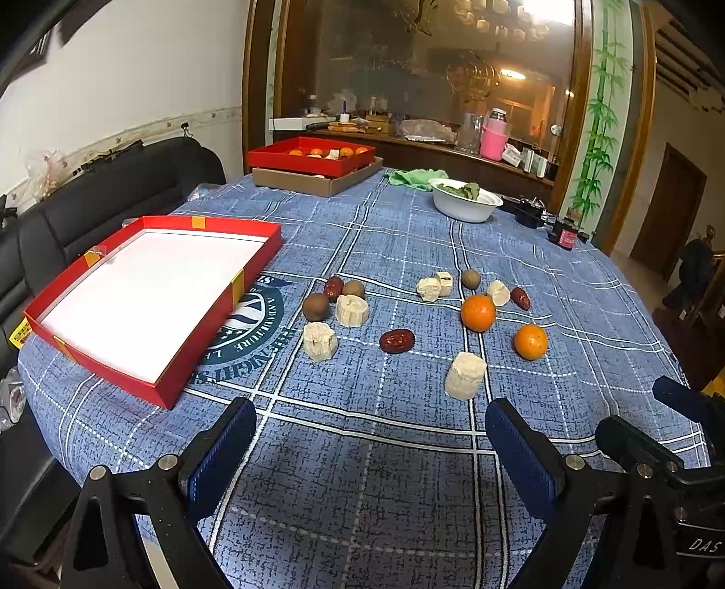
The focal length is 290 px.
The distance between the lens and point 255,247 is 0.347m.
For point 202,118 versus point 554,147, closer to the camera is point 554,147.
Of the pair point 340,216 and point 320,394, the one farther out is point 340,216.
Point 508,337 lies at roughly 0.256m from the camera.
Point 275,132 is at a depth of 1.147m.
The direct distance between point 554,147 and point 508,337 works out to 0.991m.
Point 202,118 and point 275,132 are 0.539m apart.
